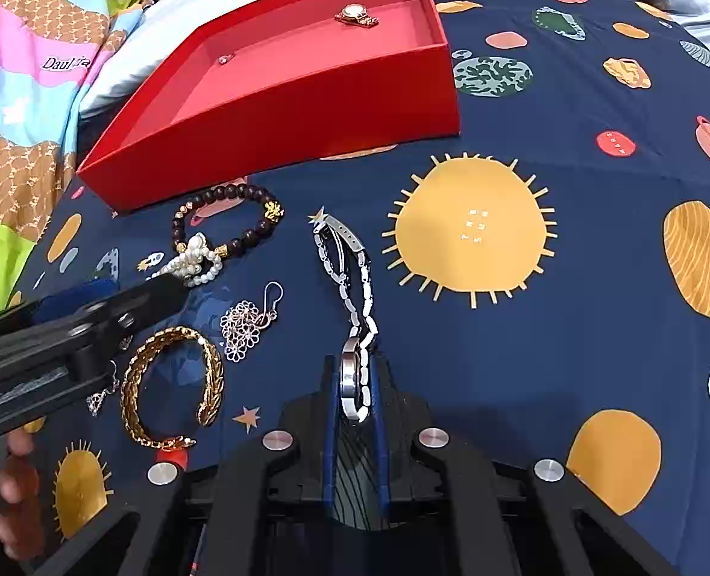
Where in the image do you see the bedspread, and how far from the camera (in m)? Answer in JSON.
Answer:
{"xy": [594, 294], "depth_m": 0.113}

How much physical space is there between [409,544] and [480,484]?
5.1 centimetres

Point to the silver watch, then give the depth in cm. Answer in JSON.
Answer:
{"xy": [353, 288], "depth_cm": 13.9}

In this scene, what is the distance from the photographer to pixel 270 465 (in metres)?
0.072

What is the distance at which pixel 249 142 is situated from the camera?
176mm

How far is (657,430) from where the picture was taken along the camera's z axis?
8.4 centimetres

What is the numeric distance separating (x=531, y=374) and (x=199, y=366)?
0.132m

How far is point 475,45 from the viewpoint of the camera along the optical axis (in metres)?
0.208

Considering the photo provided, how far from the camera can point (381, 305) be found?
5.46 inches

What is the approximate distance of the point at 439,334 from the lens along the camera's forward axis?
0.126 metres

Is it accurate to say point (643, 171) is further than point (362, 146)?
No

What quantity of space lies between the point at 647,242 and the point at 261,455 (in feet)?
0.495

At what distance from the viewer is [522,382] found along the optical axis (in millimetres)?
109

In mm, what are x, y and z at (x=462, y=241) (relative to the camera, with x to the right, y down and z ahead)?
(42, -18, 140)

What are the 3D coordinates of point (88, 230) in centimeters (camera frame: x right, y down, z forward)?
(-22.0, -4.6, 24.9)

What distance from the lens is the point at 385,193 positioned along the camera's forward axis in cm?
16.3

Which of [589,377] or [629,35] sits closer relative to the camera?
[589,377]

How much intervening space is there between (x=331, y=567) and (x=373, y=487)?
0.108 ft

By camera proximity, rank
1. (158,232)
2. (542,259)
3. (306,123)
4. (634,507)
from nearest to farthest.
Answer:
(634,507) → (542,259) → (306,123) → (158,232)
